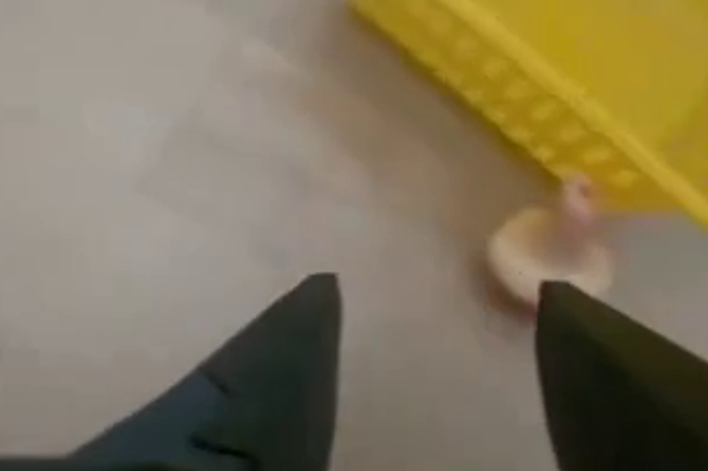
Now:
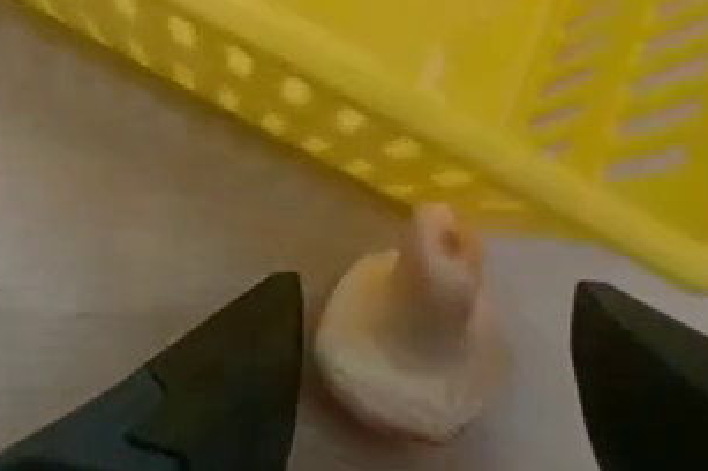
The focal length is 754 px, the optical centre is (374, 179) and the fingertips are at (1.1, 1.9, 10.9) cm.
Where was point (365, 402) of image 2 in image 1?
[517, 285]
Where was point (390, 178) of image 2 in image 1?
[557, 159]
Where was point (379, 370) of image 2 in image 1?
[530, 267]
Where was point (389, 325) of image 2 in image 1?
[540, 243]
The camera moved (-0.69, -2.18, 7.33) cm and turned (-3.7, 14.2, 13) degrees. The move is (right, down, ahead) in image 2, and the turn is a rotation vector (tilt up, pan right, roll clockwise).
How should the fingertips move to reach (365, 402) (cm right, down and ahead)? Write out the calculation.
Same point in image 1: (517, 285)
Lens distortion: small
Without the rotation = (517, 285) rotated by (3.7, -14.2, -13) degrees = (344, 221)
Shift in y = 221 - 402 = -181 px
Pixels from centre = 221 - 179 = 42 px
Depth = (focal length * move down - pixels from centre * move ahead) / shift = (754 * (-2.18) - 42 * 7.33) / (-181) = (-1643.72 - 307.86) / (-181) = -1951.58 / (-181) = 10.8 cm
Right of the camera = (x - centre x) * depth / focal length = (365 - 374) * 10.8 / 754 = -0.1 cm
Down from the camera = (y - centre y) * depth / focal length = (402 - 179) * 10.8 / 754 = 3.2 cm
From the fingertips = (right, down, depth) - fingertips = (-0.1, 3.2, 10.8) - (1.1, 1.9, 10.9) = (-1.2, 1.3, -0.1) cm
Between the fingers? maybe
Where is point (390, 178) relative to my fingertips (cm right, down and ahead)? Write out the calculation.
Same point in image 1: (557, 159)
Lens distortion: small
Without the rotation = (557, 159) rotated by (3.7, -14.2, -13) degrees = (354, 93)
Shift in y = 93 - 178 = -85 px
Pixels from centre = 93 - 179 = -86 px
Depth = (focal length * move down - pixels from centre * move ahead) / shift = (754 * (-2.18) - (-86) * 7.33) / (-85) = (-1643.72 - (-630.38)) / (-85) = -1013.34 / (-85) = 11.9 cm
Right of the camera = (x - centre x) * depth / focal length = (390 - 374) * 11.9 / 754 = 0.3 cm
Down from the camera = (y - centre y) * depth / focal length = (178 - 179) * 11.9 / 754 = 0.0 cm
From the fingertips = (right, down, depth) - fingertips = (0.3, 0.0, 11.9) - (1.1, 1.9, 10.9) = (-0.8, -1.9, 1.0) cm
Between the fingers? no
